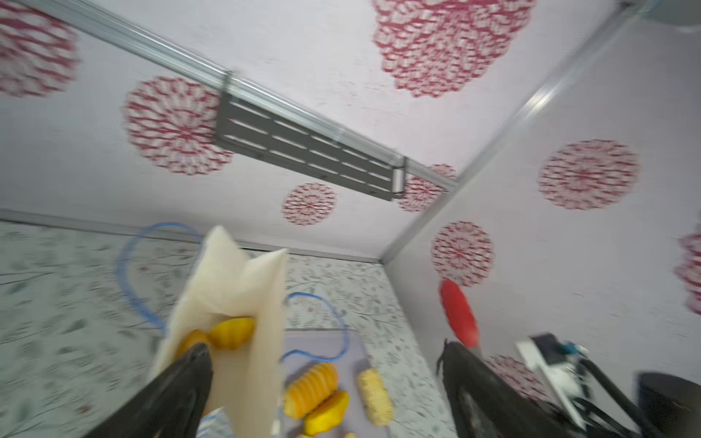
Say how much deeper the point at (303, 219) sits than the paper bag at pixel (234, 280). 14.0 inches
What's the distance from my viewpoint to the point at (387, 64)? 20.7 inches
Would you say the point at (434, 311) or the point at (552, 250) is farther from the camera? the point at (434, 311)
